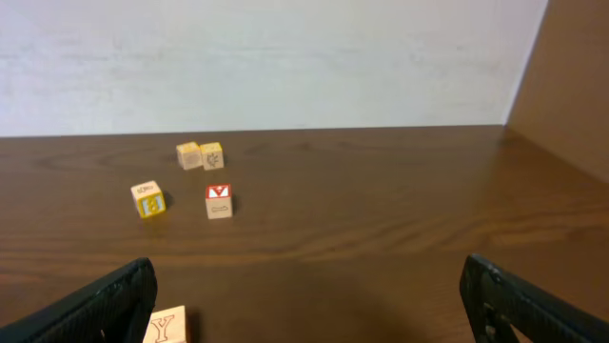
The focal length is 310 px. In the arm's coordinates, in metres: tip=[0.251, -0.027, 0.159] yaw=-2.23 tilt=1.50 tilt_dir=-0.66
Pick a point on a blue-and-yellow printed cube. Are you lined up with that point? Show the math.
Blue-and-yellow printed cube: at (146, 199)
Going straight down, the gripper lands: below the image
Gap right in the image ≈ -0.188 m
Gap up in the image ≈ 0.235 m
Image right, in the arm's axes = (cos(yaw), sin(yaw)) = (cos(-2.23), sin(-2.23)) = (-0.612, -0.790)
Image up, in the arm's axes = (-sin(yaw), cos(yaw)) = (0.790, -0.612)
Move = gap right × image right + gap up × image up = -0.188 × (-0.612, -0.790) + 0.235 × (0.790, -0.612) = (0.301, 0.005) m
New position = tip + move = (0.251, -0.027) + (0.301, 0.005) = (0.552, -0.022) m
Distance to move = √(0.301² + 0.005²) = 0.301 m
Lined up (within 0.02 m)? 0.301 ≥ 0.02, so no
